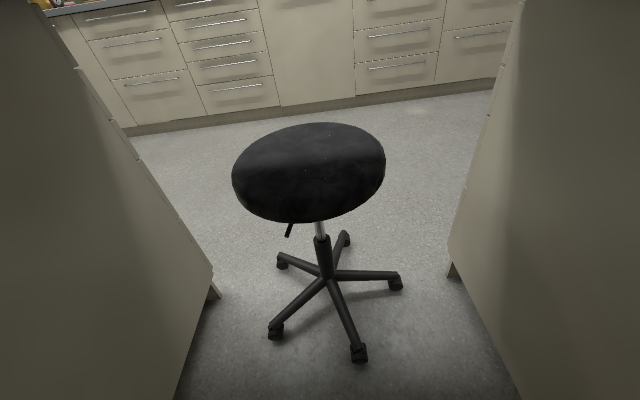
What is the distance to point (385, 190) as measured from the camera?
1.281 m

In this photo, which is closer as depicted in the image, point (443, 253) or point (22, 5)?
point (22, 5)

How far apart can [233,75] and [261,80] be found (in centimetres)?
20.4

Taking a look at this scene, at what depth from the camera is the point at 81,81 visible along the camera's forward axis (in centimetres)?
48.6

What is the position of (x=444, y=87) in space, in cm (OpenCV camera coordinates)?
(98.7, -89.2, 204.0)

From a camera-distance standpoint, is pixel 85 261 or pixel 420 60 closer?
pixel 85 261

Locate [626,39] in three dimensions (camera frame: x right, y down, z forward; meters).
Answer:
(0.350, -0.183, 0.294)

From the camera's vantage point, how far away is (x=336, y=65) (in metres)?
1.875

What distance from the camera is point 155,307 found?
0.609m

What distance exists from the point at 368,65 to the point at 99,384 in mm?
2074

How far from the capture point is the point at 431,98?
2.073m

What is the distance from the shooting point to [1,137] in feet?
1.172

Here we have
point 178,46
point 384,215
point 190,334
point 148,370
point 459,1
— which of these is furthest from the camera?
point 178,46

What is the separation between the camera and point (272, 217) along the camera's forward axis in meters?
0.453

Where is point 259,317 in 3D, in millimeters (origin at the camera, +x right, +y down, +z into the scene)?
(-203, 395, 865)

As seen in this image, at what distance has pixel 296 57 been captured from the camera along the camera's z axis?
1.834 m

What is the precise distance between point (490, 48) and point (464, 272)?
73.22 inches

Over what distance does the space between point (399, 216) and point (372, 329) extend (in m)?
0.510

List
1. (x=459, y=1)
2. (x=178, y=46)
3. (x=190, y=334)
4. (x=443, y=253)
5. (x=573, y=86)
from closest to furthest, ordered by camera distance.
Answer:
(x=573, y=86)
(x=190, y=334)
(x=443, y=253)
(x=459, y=1)
(x=178, y=46)

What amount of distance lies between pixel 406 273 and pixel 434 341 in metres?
0.230

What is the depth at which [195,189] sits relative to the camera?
149.7 centimetres

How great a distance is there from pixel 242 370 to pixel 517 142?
2.919 ft

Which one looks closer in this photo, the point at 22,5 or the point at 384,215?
the point at 22,5
